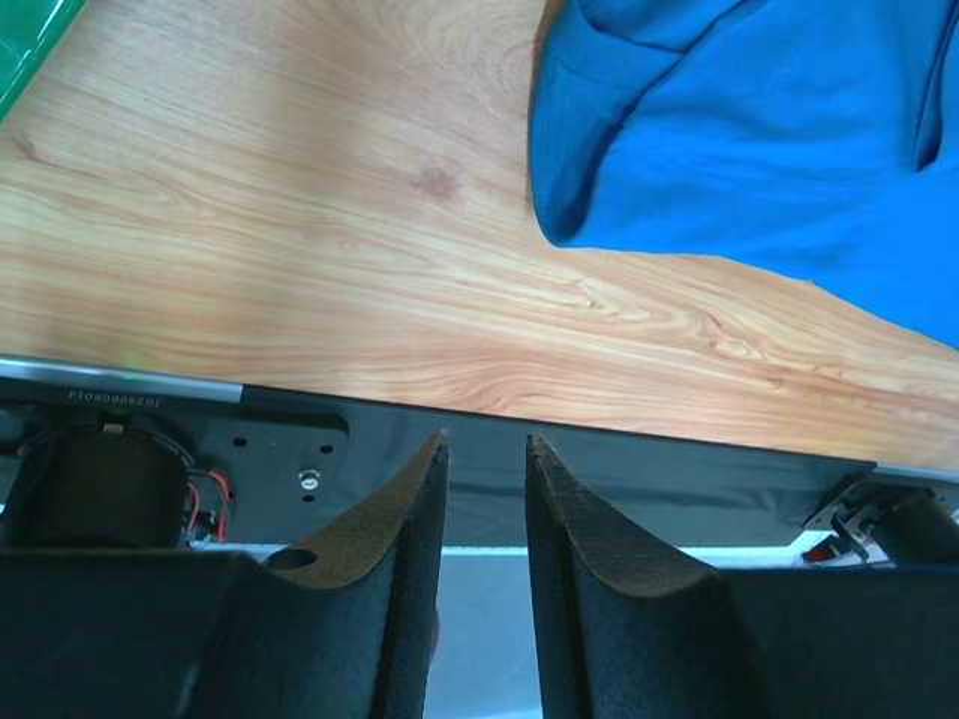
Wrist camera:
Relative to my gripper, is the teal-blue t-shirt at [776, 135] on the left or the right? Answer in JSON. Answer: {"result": "right"}
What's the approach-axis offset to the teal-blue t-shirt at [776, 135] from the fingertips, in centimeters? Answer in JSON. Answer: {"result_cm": 14.2}
